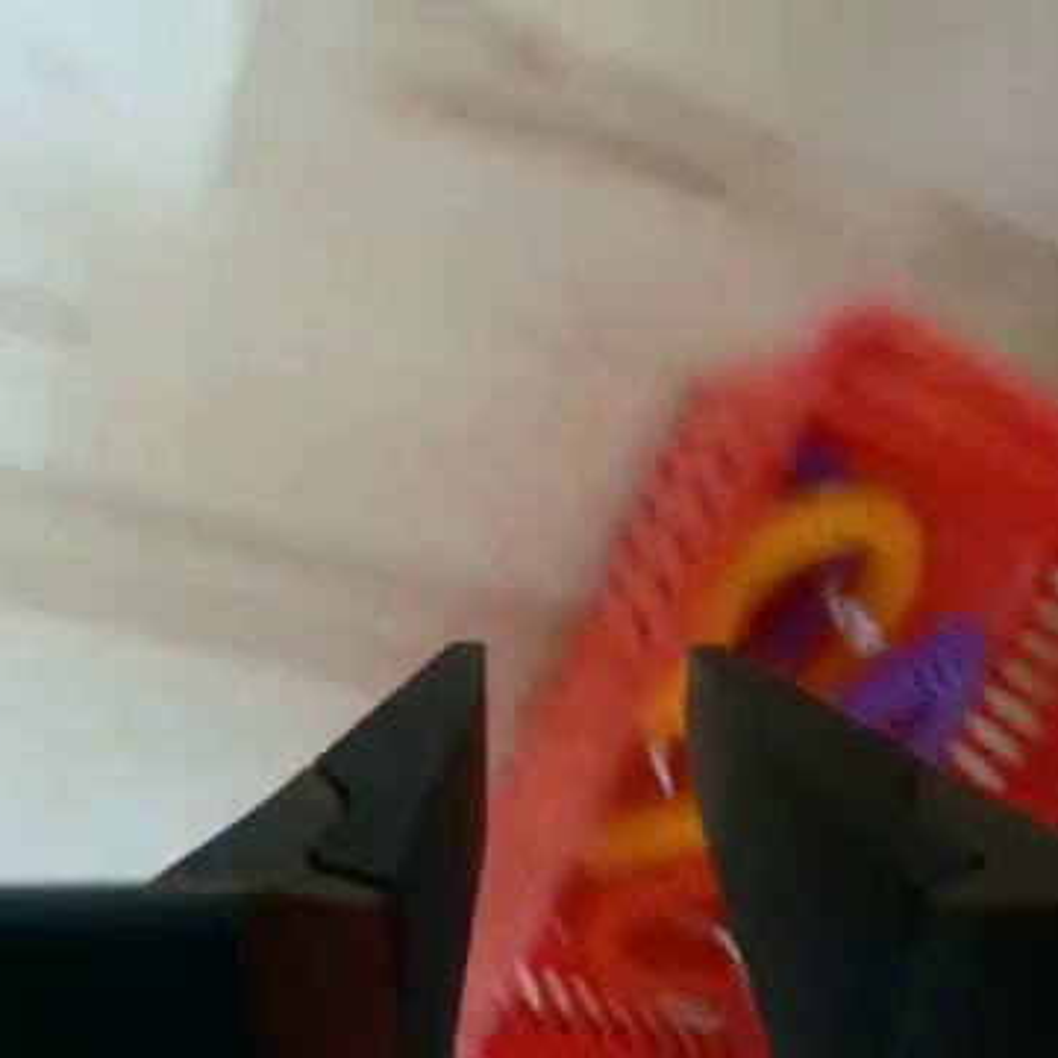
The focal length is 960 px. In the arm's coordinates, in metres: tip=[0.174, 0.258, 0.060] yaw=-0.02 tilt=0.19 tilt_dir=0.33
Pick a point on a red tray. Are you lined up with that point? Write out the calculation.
Red tray: pixel (1044, 695)
Spot straight below the gripper: (498, 508)
Gap right in the picture ~ 0.107 m
Gap up in the picture ~ -0.038 m
Picture right, in the arm's axes = (cos(yaw), sin(yaw)) = (cos(-0.02), sin(-0.02)) = (1.000, -0.020)
Picture up, in the arm's axes = (-sin(yaw), cos(yaw)) = (0.020, 1.000)
Move = gap right * picture right + gap up * picture up = 0.107 * (1.000, -0.020) + (-0.038) * (0.020, 1.000) = (0.106, -0.040) m
Goal = tip + move = (0.174, 0.258) + (0.106, -0.040) = (0.280, 0.218) m
Distance to move = sqrt(0.106**2 + (-0.040)**2) = 0.113 m
Lined up (within 0.02 m)? 0.113 >= 0.02, so no
